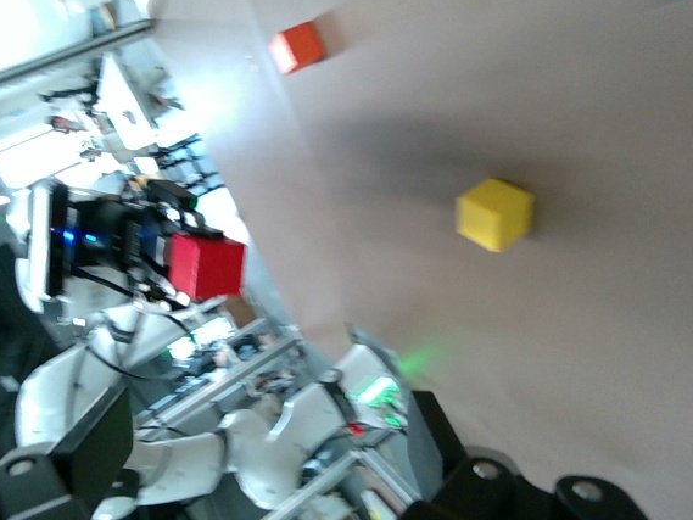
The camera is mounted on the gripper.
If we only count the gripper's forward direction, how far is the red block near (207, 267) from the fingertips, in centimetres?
23.8
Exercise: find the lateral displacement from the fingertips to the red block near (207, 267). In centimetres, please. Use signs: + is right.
-7.0
